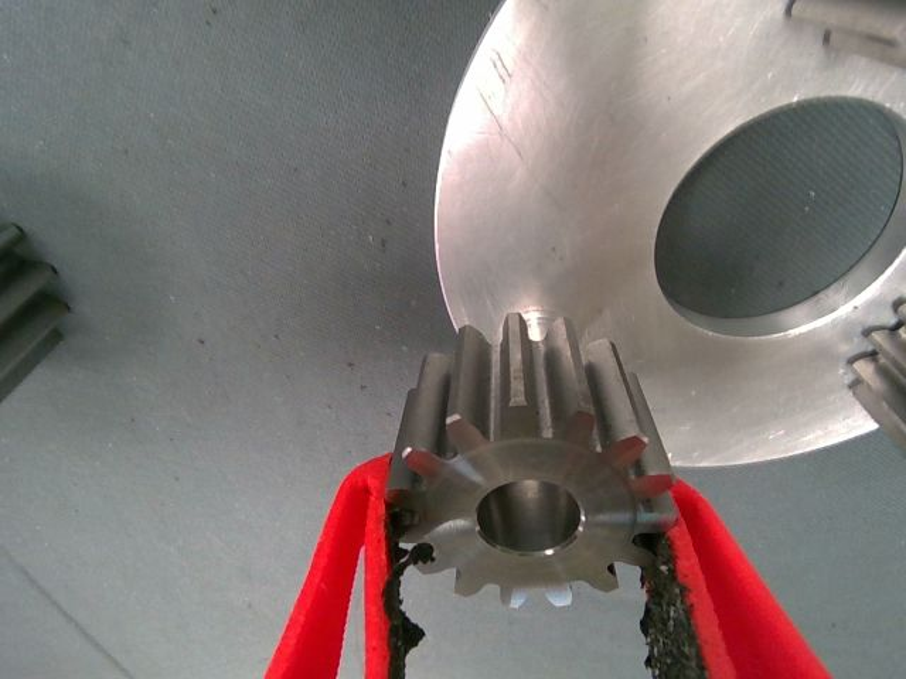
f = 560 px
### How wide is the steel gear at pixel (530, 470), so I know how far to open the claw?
About 0.04m.

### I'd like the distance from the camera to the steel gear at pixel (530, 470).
About 0.08m.

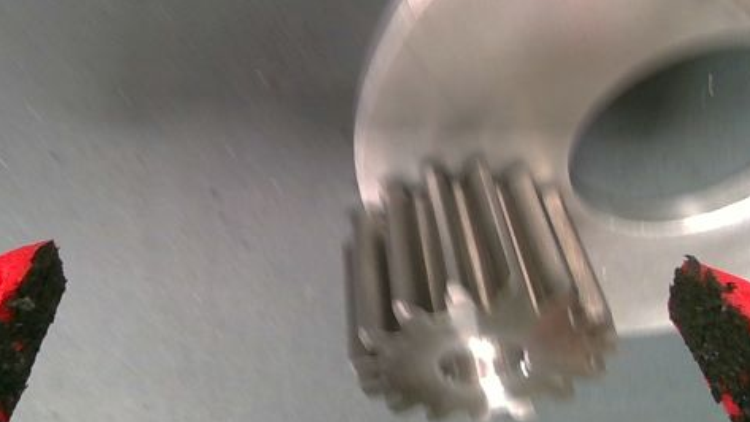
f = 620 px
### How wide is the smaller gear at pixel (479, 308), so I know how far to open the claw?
About 0.04m.

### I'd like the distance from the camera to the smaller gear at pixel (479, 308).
About 0.10m.

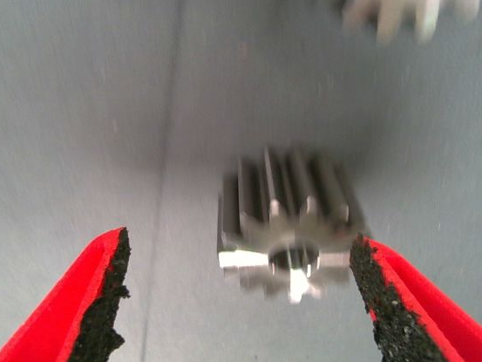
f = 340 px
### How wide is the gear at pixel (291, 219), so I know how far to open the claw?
About 0.05m.

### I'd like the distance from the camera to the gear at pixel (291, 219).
About 0.10m.

